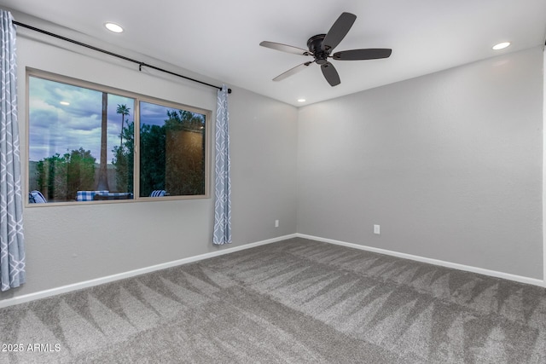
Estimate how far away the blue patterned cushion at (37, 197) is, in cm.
247.5
